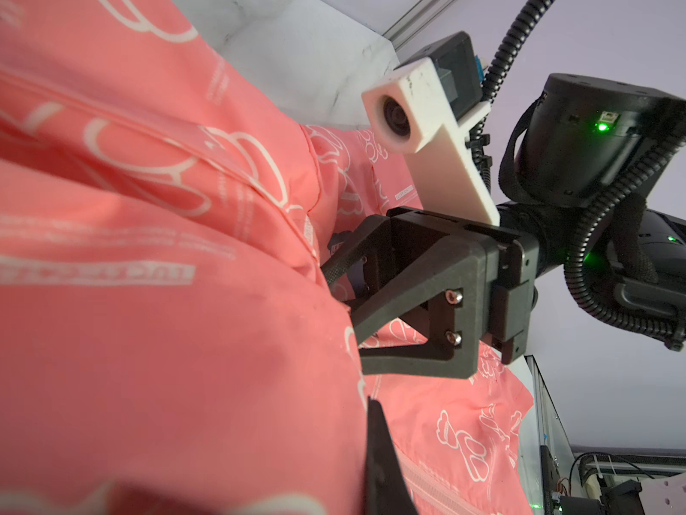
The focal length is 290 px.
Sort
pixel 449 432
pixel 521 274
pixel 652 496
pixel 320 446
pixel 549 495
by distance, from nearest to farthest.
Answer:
pixel 320 446 → pixel 521 274 → pixel 449 432 → pixel 652 496 → pixel 549 495

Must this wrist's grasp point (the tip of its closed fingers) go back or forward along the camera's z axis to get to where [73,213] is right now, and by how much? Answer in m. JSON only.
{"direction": "back", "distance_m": 0.035}

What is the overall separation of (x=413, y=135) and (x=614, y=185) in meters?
0.108

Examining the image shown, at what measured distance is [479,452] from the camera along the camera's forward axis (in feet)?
0.764

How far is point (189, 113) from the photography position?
0.095 m

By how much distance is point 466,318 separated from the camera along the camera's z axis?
0.418 feet

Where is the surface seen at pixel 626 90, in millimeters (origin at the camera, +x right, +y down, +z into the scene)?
(131, -72, 122)

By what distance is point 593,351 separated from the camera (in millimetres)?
595

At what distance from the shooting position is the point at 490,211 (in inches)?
5.59

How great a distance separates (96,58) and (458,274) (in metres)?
0.133

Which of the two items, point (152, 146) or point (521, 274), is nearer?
point (152, 146)

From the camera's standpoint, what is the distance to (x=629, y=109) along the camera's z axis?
0.121 meters

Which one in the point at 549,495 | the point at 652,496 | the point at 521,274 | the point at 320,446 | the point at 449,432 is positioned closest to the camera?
the point at 320,446

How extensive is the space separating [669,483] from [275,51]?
2.232ft

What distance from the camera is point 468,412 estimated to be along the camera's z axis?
24.8cm

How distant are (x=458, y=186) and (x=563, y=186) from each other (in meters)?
0.061

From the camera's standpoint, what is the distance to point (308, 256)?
10.9 cm

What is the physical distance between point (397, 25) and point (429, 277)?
561mm

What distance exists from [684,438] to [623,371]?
18.9cm

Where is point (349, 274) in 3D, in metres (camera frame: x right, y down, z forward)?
(0.005, 0.010, 0.185)

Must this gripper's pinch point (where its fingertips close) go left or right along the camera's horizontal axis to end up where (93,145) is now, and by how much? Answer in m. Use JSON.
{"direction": "left", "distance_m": 0.064}

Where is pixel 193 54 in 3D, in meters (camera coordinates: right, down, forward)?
(-0.049, -0.063, 0.098)

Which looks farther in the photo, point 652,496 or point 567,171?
point 652,496

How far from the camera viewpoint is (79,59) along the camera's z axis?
0.074 metres

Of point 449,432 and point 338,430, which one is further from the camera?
point 449,432

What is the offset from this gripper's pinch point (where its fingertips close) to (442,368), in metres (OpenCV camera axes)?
(0.040, 0.000, 0.039)

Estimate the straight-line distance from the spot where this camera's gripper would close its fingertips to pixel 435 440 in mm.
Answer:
144
